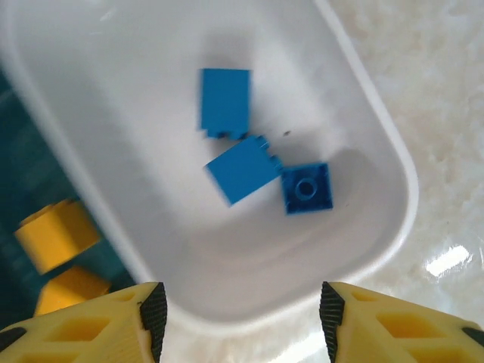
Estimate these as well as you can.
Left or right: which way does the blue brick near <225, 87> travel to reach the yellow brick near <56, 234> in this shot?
left
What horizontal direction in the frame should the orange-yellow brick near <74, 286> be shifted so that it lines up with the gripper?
right
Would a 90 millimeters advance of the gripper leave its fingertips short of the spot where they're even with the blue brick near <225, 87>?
yes
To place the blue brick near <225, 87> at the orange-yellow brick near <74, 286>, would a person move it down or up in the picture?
down
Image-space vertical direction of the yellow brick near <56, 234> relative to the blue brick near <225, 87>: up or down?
down
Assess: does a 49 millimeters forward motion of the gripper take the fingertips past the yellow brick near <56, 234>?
no
